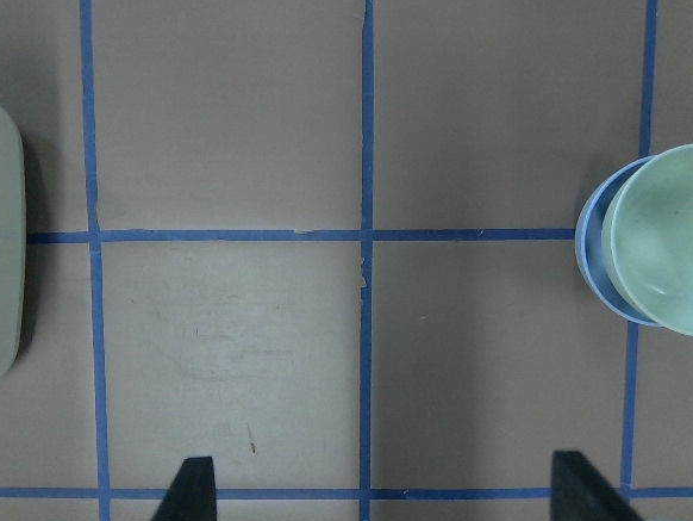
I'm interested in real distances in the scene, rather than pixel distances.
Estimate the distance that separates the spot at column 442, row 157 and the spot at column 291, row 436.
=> Close to 0.285 m.
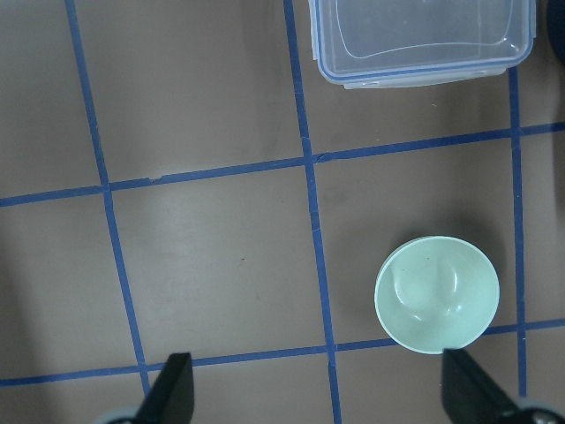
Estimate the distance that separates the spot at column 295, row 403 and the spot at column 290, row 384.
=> Close to 0.027 m.
